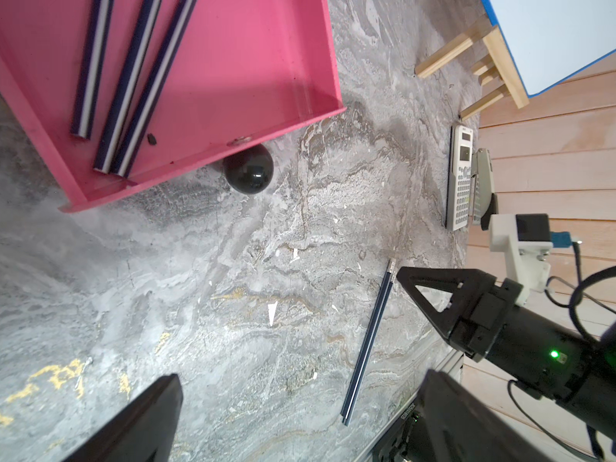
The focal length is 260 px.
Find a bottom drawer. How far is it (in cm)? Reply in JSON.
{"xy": [218, 79], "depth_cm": 15.4}
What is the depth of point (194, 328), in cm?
17.0
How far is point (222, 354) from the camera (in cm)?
18.6
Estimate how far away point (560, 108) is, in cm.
48.7
